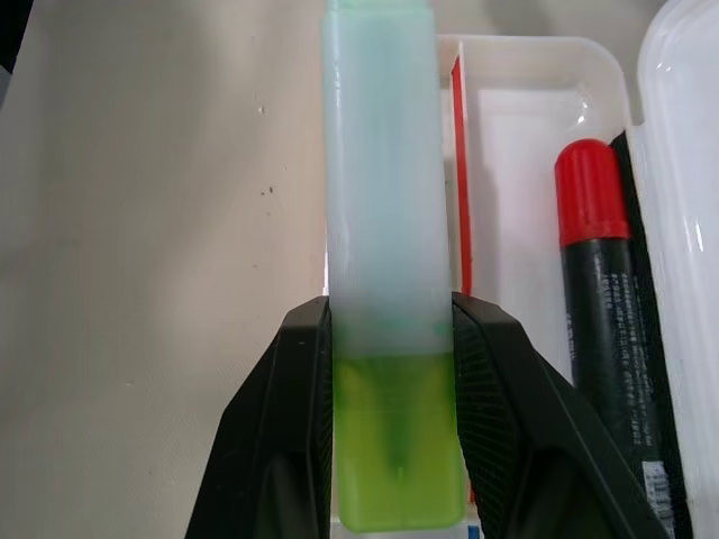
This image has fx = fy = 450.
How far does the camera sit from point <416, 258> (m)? 0.088 m.
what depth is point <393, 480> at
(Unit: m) 0.087 m.
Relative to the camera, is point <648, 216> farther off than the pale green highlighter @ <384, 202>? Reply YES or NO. YES.
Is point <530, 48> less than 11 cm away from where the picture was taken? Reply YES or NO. NO.
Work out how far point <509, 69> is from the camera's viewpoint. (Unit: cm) 15.0 cm.
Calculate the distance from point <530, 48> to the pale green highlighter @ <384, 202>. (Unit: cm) 10.0 cm.
